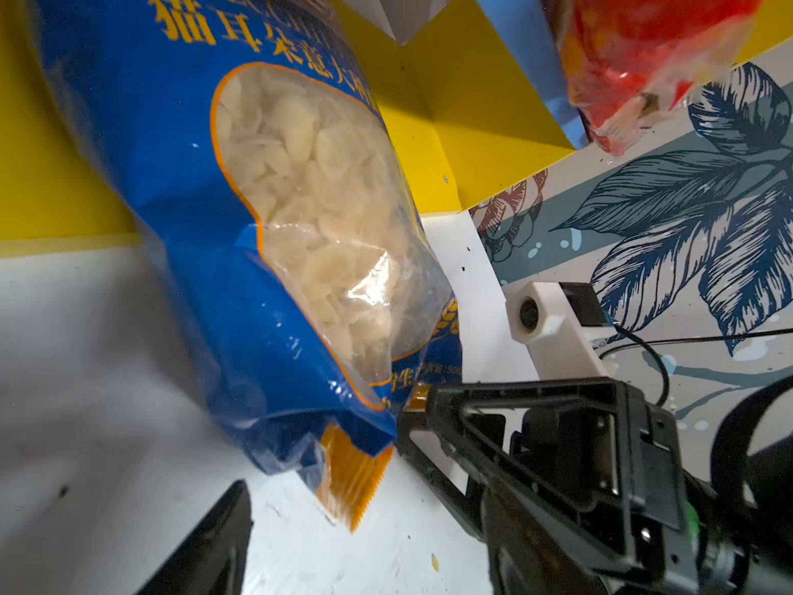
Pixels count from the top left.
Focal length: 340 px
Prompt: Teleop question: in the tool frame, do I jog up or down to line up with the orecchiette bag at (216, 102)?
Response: Up.

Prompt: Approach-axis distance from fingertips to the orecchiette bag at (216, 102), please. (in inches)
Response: 2.1 inches.

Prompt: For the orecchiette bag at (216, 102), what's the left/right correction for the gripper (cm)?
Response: Left by 4.3 centimetres.

